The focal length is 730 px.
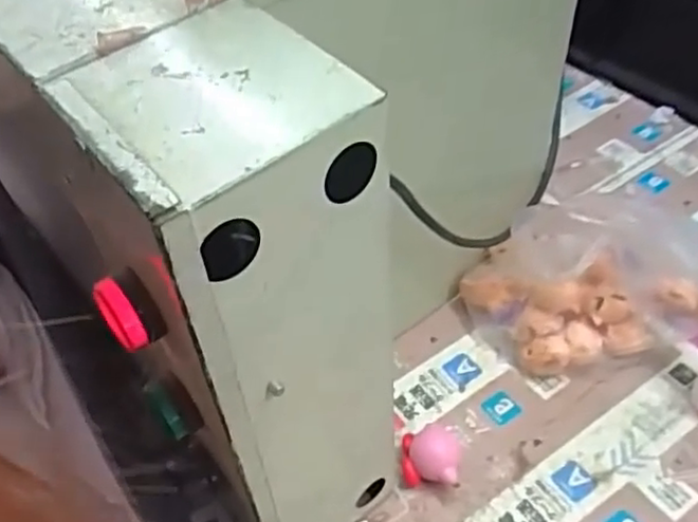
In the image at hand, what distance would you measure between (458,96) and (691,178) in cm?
22.5

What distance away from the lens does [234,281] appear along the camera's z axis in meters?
0.22

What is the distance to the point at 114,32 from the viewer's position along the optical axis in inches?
9.35

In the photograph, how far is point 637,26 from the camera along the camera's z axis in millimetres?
694

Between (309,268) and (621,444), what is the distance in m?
0.29

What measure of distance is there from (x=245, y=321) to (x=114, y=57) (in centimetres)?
9.6

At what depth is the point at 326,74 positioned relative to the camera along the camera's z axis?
0.22m

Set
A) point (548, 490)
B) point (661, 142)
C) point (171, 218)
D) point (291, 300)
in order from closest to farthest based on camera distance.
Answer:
point (171, 218) → point (291, 300) → point (548, 490) → point (661, 142)

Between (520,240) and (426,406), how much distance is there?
4.84 inches

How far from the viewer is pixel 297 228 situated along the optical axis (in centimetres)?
22.4

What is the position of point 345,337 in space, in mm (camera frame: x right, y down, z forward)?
(-2, 29, 277)

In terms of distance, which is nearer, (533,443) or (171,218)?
(171,218)

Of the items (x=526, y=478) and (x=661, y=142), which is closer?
(x=526, y=478)

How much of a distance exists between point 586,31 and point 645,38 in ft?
0.18

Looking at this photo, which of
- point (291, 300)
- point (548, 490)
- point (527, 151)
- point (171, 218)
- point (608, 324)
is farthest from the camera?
point (527, 151)

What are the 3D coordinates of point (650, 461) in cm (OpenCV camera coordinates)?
(17.9, 11.9, 44.1)

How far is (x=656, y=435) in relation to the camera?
453 millimetres

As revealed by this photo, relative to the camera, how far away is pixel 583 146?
64.7 cm

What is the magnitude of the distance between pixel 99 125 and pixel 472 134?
16.26 inches

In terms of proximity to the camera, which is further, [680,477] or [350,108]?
[680,477]

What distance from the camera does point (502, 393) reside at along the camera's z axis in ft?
1.55

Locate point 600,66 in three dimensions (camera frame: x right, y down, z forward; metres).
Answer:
(0.239, -0.186, 0.706)

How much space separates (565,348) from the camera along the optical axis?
18.49 inches
